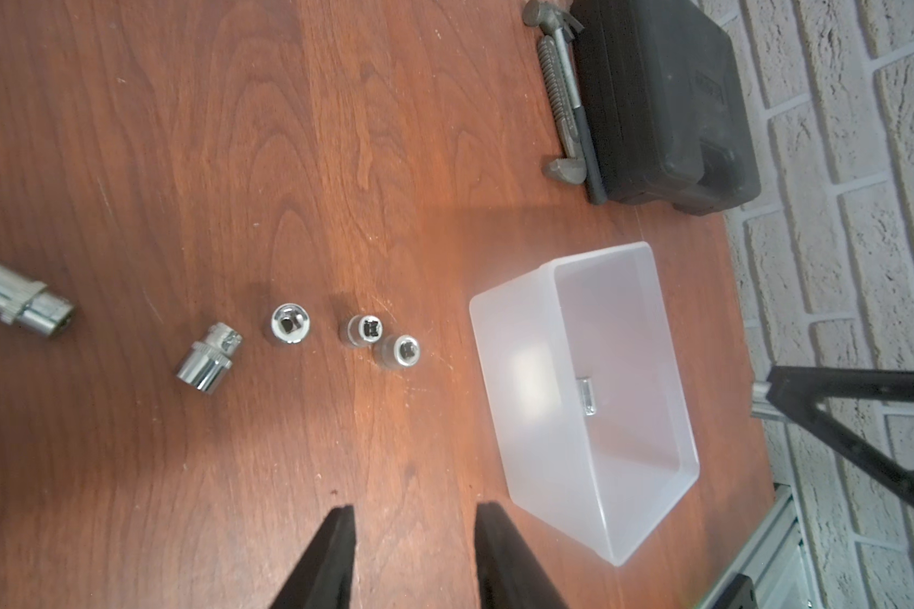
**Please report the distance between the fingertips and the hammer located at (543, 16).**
376 mm in a straight line.

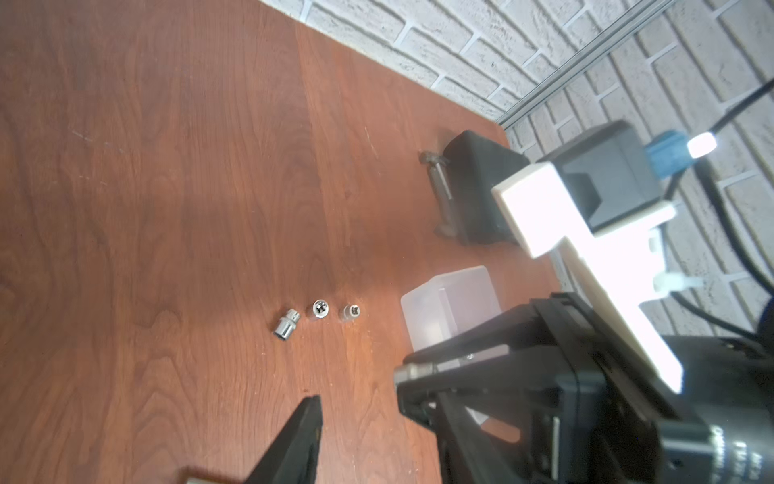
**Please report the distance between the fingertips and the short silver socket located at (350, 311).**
194 mm in a straight line.

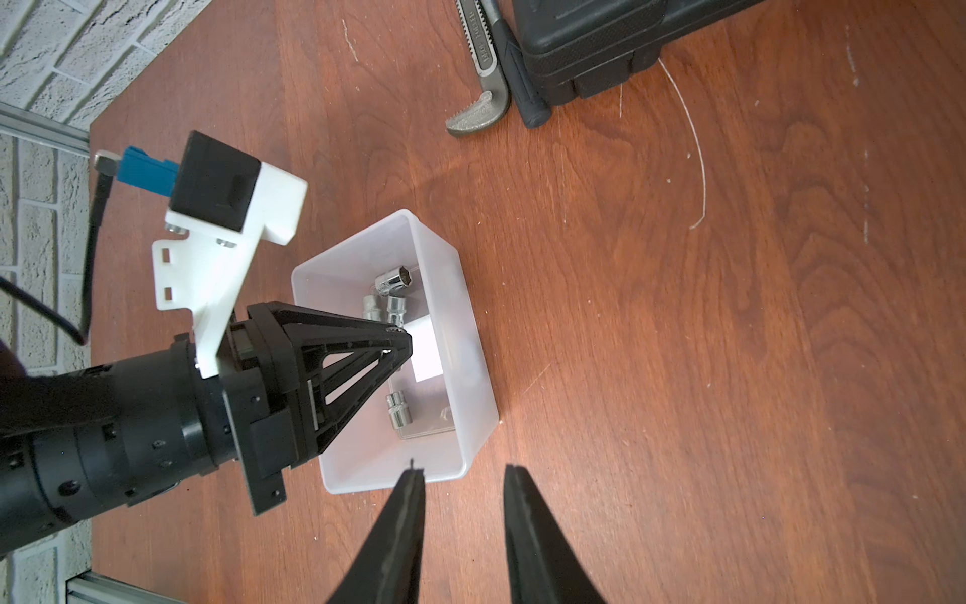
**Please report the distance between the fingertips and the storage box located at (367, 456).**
181 mm in a straight line.

